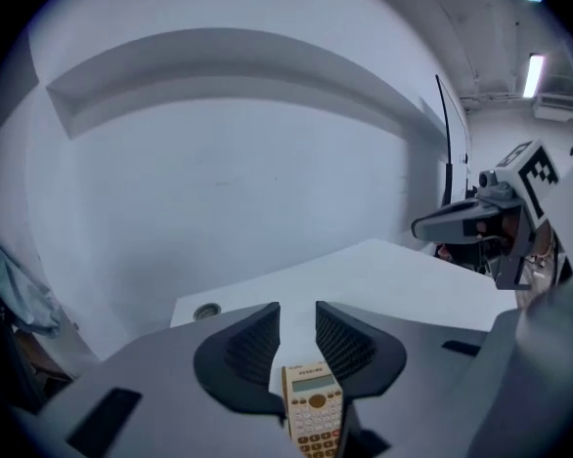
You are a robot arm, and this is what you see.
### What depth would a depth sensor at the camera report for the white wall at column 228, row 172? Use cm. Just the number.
44.5

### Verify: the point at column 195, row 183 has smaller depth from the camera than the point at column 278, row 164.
Yes

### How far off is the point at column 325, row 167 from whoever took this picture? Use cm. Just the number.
57.5

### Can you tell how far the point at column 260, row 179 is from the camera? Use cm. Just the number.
49.0

